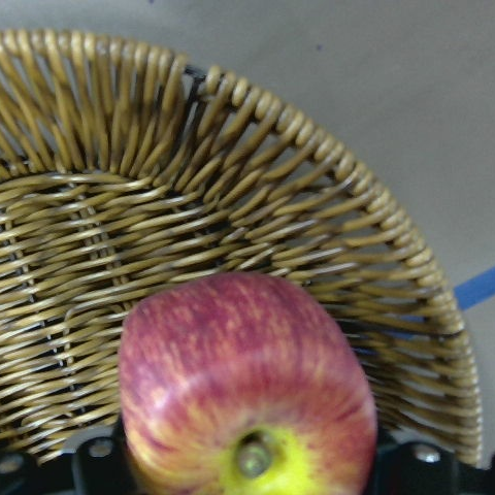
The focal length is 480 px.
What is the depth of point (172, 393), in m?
0.104
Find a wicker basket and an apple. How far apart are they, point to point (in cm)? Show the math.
Wicker basket: pixel (50, 177), depth ≈ 16.3 cm
Apple: pixel (246, 397), depth ≈ 10.4 cm
Gap across the image ≈ 8.3 cm
Depth gap = 16.3 - 10.4 = 5.9 cm
Distance = sqrt(gap across the image^2 + depth gap^2) = sqrt(8.3^2 + 5.9^2) = 10.2 cm
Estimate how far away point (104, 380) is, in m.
0.177
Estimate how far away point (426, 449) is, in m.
0.107
